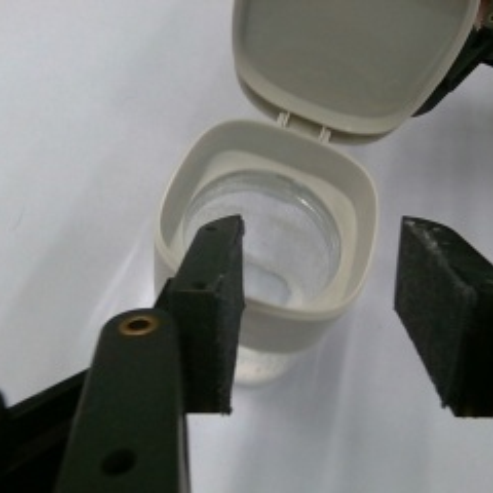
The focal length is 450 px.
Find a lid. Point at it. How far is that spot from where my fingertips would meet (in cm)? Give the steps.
Where the fingertips would meet: at (317, 254), depth ≈ 11.2 cm
Lid: at (346, 60), depth ≈ 15.6 cm
Ahead = object depth - fingertip depth = 15.6 - 11.2 = 4.4 cm
Right of the fingertips ≈ 1.4 cm
Down from the fingertips ≈ -6.7 cm
Straight-line distance = √(ahead² + right² + down²) = √(4.4² + 1.4² + (-6.7)²) = 8.1 cm
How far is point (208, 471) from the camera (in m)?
0.20
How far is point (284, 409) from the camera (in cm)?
22.2
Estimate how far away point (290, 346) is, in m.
0.16
